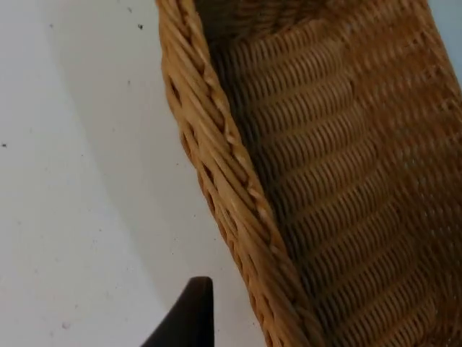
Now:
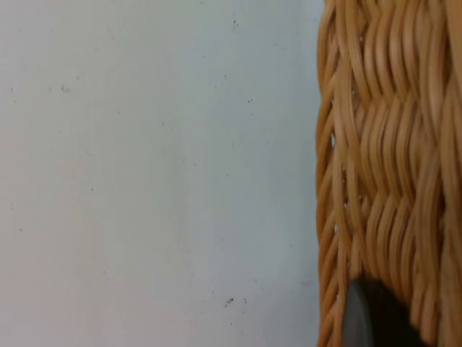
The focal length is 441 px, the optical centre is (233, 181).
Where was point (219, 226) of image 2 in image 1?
out of view
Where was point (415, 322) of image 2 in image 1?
on the gripper
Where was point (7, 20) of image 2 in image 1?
[1, 280]
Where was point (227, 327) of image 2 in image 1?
out of view
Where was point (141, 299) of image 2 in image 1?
out of view
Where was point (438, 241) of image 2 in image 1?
moved
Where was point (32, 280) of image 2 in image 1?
out of view
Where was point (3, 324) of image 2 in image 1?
out of view
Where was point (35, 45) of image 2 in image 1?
[37, 291]
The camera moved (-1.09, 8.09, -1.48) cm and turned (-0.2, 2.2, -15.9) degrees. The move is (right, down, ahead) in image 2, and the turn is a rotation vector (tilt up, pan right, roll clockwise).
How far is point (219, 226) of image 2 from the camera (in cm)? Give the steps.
Match in image 1: out of view, so can't triangulate
Depth by eye: about 25.7 cm
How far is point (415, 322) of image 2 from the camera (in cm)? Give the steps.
Match in image 1: it moves with the camera, so can't triangulate
Depth by eye: about 8.9 cm
